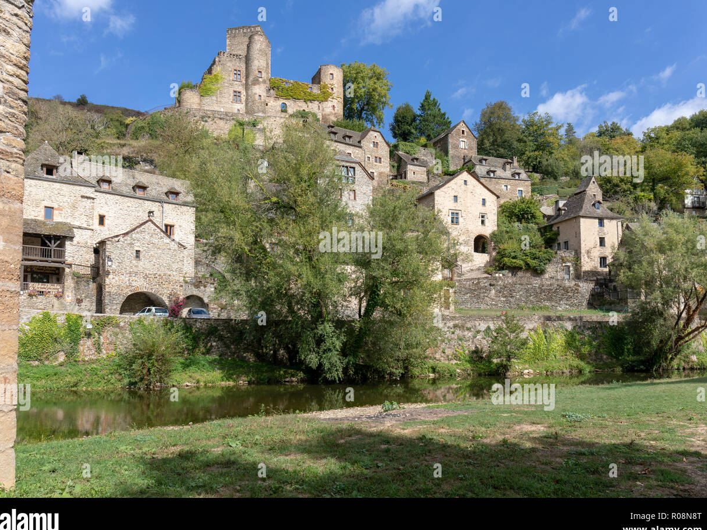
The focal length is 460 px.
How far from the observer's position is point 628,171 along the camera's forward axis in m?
62.0

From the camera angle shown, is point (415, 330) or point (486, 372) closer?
point (415, 330)

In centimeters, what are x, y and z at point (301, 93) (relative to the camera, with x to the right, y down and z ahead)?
(-848, -2802, 7552)

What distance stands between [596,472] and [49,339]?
1064 inches

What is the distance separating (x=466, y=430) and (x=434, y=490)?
4.63 meters

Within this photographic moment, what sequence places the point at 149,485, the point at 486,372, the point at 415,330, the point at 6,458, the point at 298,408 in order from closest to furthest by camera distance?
the point at 6,458 → the point at 149,485 → the point at 298,408 → the point at 415,330 → the point at 486,372

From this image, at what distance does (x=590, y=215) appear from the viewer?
1949 inches

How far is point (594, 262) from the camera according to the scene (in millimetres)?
49484

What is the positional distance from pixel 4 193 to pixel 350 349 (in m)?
22.2

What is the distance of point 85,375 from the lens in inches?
946

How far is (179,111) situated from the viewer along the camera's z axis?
64.6 metres

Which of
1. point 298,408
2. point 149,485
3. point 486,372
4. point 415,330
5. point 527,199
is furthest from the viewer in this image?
point 527,199

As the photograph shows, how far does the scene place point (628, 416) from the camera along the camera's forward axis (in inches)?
438

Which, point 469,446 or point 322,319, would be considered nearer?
point 469,446

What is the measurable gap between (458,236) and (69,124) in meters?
48.8

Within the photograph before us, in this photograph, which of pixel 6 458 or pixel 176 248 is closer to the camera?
pixel 6 458

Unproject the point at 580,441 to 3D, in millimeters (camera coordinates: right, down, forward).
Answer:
(4166, 3241, 8436)

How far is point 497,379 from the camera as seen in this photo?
93.7 ft

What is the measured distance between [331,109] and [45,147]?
48.2 meters

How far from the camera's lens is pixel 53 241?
113 feet

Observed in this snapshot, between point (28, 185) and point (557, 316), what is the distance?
41143mm

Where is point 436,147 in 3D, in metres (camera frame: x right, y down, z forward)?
(14.13, -20.02, 78.76)
